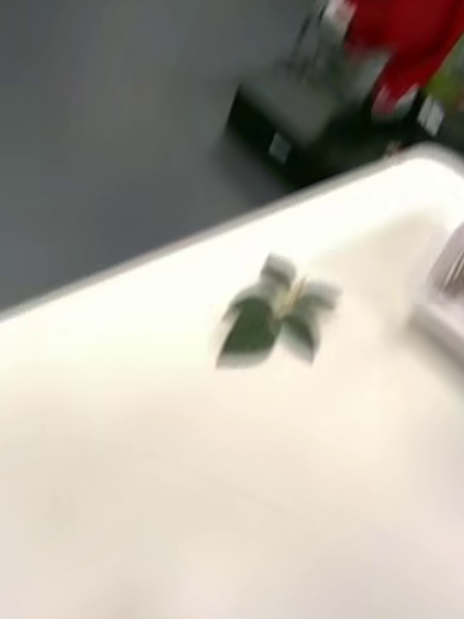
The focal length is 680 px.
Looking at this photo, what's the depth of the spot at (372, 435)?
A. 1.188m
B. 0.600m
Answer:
B
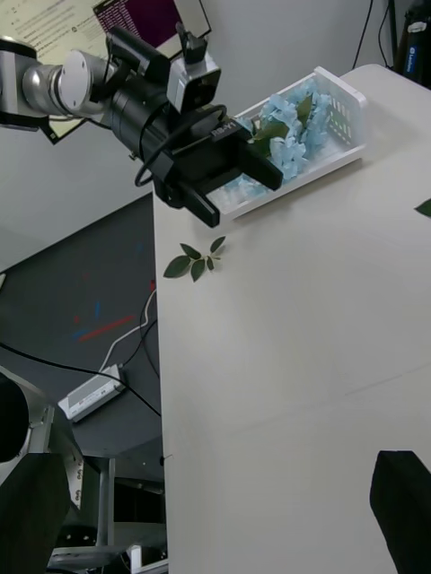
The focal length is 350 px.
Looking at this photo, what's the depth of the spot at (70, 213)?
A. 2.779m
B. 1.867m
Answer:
A
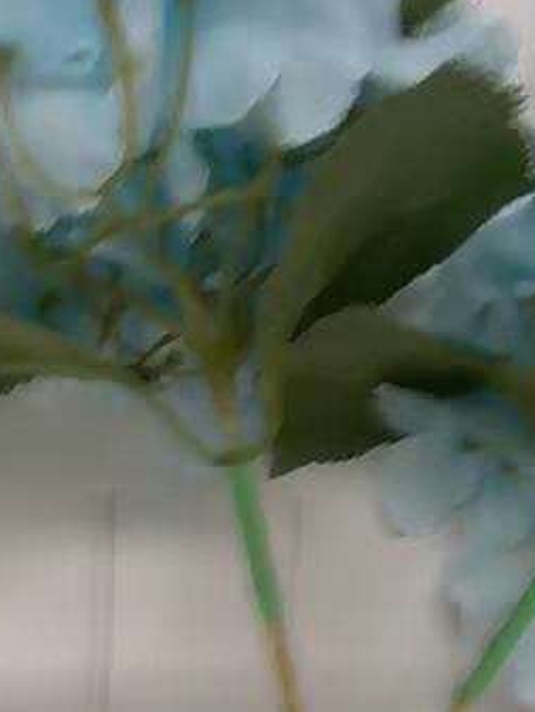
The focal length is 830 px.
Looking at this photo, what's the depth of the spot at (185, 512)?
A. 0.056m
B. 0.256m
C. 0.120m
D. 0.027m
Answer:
B
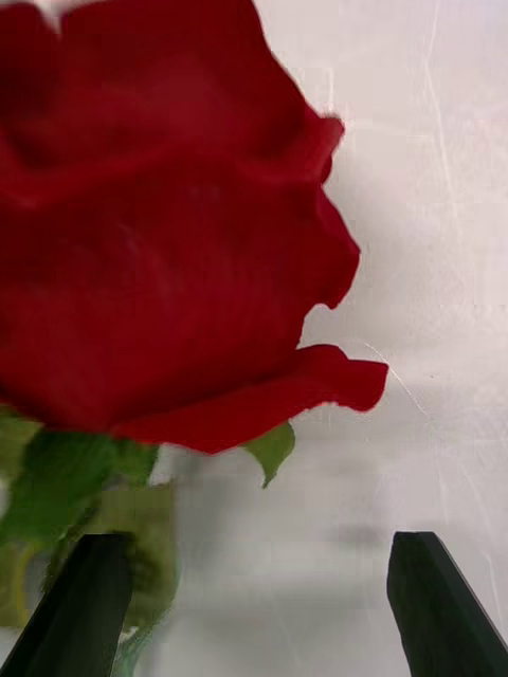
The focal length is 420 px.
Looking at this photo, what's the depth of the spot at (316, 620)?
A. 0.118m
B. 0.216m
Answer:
A
